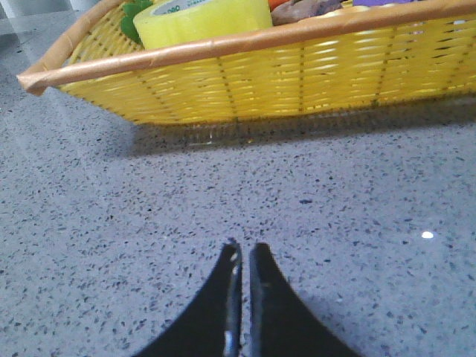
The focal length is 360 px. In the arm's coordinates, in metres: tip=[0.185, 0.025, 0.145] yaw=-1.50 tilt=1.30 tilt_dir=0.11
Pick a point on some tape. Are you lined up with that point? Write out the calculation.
Tape: pixel (201, 18)
Going straight down, the gripper lands at: (259, 328)
Offset right in the image ≈ -0.020 m
Offset up in the image ≈ 0.203 m
Image right, in the arm's axes = (cos(yaw), sin(yaw)) = (cos(-1.50), sin(-1.50)) = (0.071, -0.997)
Image up, in the arm's axes = (-sin(yaw), cos(yaw)) = (0.997, 0.071)
Move = offset right * image right + offset up * image up = -0.020 * (0.071, -0.997) + 0.203 * (0.997, 0.071) = (0.201, 0.034) m
Goal = tip + move = (0.185, 0.025) + (0.201, 0.034) = (0.386, 0.059) m
Distance to move = sqrt(0.201^2 + 0.034^2) = 0.204 m
Lined up (within 0.02 m)? 0.204 >= 0.02, so no
